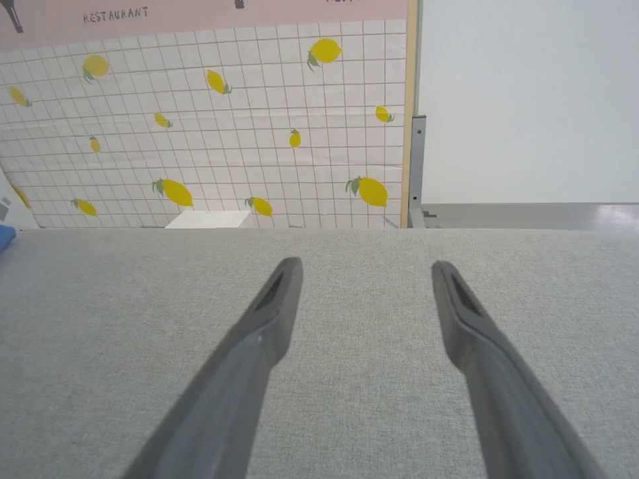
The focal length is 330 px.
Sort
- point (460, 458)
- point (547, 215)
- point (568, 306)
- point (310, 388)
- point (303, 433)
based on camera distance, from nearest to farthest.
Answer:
point (460, 458) < point (303, 433) < point (310, 388) < point (568, 306) < point (547, 215)

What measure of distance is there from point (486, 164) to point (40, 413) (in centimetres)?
110.4

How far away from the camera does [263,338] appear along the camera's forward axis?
7.5cm

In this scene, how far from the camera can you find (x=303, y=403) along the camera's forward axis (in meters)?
0.222

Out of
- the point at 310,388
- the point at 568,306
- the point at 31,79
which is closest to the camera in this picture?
the point at 310,388

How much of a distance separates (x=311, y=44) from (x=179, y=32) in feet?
1.028

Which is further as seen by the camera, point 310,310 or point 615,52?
point 615,52

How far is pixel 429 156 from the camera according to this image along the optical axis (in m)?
1.007

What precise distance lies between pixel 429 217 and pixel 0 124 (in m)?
1.350

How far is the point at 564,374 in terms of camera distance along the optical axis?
217 mm

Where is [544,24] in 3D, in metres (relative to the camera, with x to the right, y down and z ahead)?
(0.587, -0.563, 0.773)

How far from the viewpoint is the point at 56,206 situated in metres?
1.141

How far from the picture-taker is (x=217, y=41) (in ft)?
2.570

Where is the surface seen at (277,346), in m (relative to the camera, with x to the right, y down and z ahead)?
(-0.010, 0.025, 0.079)

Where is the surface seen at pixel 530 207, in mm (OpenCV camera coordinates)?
(714, -110, 1033)

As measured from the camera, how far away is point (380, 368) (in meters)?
0.237

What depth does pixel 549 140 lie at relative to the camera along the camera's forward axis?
3.004ft

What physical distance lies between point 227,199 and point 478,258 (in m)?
0.813

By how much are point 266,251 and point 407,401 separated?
0.242 meters

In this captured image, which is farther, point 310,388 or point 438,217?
point 438,217

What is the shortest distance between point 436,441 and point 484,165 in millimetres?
988

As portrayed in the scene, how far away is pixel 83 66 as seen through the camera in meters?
0.869
